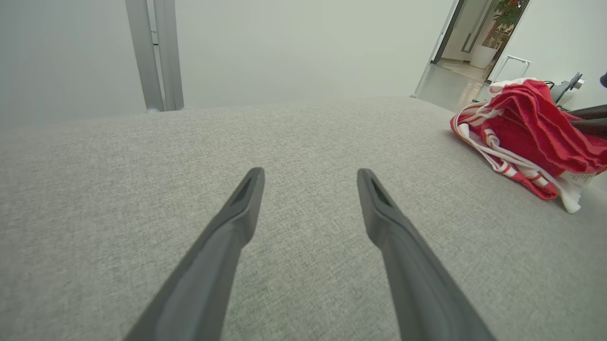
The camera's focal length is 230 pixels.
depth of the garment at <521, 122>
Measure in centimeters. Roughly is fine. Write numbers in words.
twenty-five centimetres
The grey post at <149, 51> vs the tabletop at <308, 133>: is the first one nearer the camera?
no
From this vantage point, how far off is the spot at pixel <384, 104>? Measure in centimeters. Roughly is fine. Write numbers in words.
forty-two centimetres
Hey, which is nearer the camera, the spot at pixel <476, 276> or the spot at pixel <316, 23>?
the spot at pixel <476, 276>
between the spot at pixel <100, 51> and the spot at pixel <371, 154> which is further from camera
the spot at pixel <100, 51>
